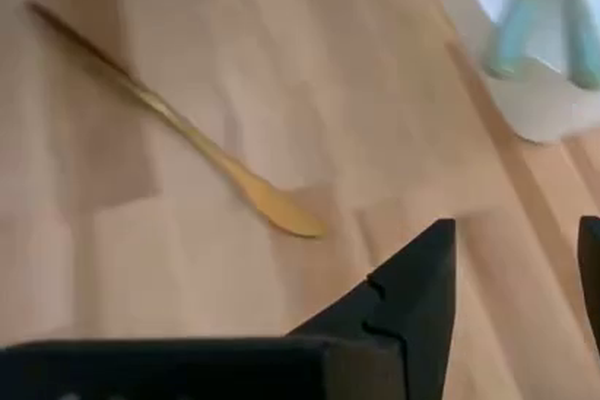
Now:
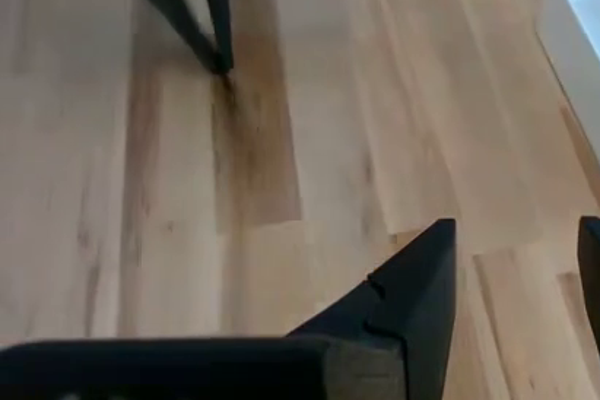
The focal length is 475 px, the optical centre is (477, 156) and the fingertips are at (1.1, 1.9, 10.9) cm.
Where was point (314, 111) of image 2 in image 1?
[166, 69]
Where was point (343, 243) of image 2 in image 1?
[210, 212]
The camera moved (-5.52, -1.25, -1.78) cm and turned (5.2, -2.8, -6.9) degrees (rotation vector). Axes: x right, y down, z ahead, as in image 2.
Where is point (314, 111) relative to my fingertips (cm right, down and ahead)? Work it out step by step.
Match in image 1: (166, 69)
Lens distortion: small
Corrected for the turn = (166, 69) rotated by (-5.2, 2.8, 6.9) degrees = (212, 81)
Shift in x = 212 − 314 = -102 px
Pixels from centre = 212 − 477 = -265 px
Depth = (focal length × move right − pixels from centre × move ahead) ÷ shift = (475 × (-5.52) − (-265) × (-1.78)) ÷ (-102) = (-2622 − 471.7) ÷ (-102) = -3093.7 ÷ (-102) = 30.3 cm
Right of the camera = (x − centre x) × depth ÷ focal length = (314 − 477) × 30.3 ÷ 475 = -10.4 cm
Down from the camera = (y − centre y) × depth ÷ focal length = (111 − 156) × 30.3 ÷ 475 = -2.9 cm
Offset = (right, down, depth) − fingertips = (-10.4, -2.9, 30.3) − (1.1, 1.9, 10.9) = (-11.5, -4.8, 19.4) cm
Is that point where the fingertips would close? no
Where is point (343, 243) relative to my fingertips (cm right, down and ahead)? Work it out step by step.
Match in image 1: (210, 212)
Lens distortion: small
Corrected for the turn = (210, 212) rotated by (-5.2, 2.8, 6.9) degrees = (230, 223)
Shift in x = 230 − 343 = -113 px
Pixels from centre = 230 − 477 = -247 px
Depth = (focal length × move right − pixels from centre × move ahead) ÷ shift = (475 × (-5.52) − (-247) × (-1.78)) ÷ (-113) = (-2622 − 439.66) ÷ (-113) = -3061.66 ÷ (-113) = 27.1 cm
Right of the camera = (x − centre x) × depth ÷ focal length = (343 − 477) × 27.1 ÷ 475 = -7.6 cm
Down from the camera = (y − centre y) × depth ÷ focal length = (243 − 156) × 27.1 ÷ 475 = 5.0 cm
Offset = (right, down, depth) − fingertips = (-7.6, 5.0, 27.1) − (1.1, 1.9, 10.9) = (-8.7, 3.1, 16.2) cm
Is that point where the fingertips would close? no
